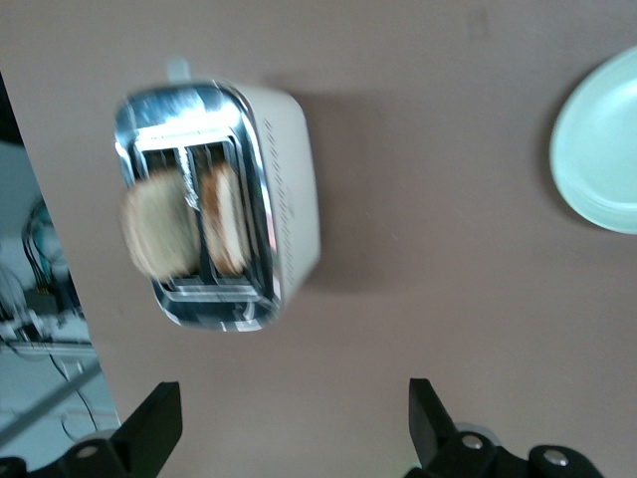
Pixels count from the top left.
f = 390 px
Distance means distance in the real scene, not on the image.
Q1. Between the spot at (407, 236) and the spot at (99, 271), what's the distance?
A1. 52.1cm

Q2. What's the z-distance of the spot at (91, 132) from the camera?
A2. 57.9cm

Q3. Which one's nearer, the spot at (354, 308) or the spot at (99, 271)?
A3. the spot at (354, 308)

